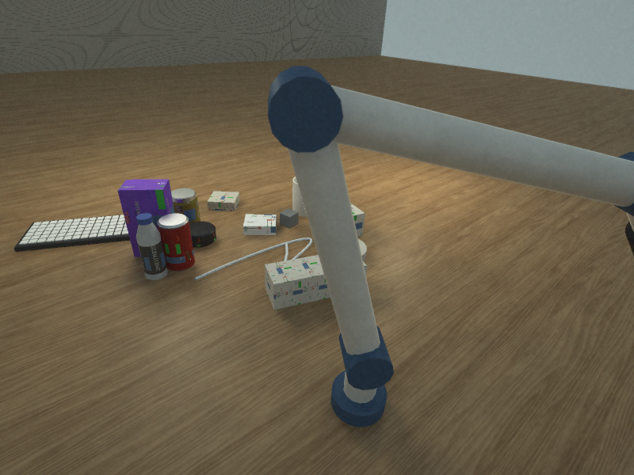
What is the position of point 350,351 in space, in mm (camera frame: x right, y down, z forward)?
(45, 153, 506)

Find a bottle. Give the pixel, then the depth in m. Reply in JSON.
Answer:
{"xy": [150, 248], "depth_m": 0.800}

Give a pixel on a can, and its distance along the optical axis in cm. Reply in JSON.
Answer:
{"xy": [202, 233], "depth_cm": 95.3}

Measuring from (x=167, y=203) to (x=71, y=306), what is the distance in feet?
0.945

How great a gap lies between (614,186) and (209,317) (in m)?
0.667

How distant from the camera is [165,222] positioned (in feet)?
2.685

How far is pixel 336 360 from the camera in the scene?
667mm

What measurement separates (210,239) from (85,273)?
0.285m

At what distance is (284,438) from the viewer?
541mm

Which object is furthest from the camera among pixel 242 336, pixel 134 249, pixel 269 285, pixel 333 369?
pixel 134 249

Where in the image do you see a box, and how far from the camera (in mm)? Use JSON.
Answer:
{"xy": [260, 225], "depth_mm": 1017}

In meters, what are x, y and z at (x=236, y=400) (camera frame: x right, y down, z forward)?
(-0.127, 0.256, 0.591)

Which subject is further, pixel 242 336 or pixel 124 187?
pixel 124 187

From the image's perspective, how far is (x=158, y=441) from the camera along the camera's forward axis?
0.531 meters

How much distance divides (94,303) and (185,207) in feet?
1.090

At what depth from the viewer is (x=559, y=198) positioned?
132.7 cm

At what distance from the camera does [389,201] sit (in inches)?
49.09

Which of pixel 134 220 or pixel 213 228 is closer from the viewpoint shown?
pixel 134 220

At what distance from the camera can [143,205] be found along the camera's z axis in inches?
33.39

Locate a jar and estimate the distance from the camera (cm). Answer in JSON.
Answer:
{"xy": [186, 203], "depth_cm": 99.8}

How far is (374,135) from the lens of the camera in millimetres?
347
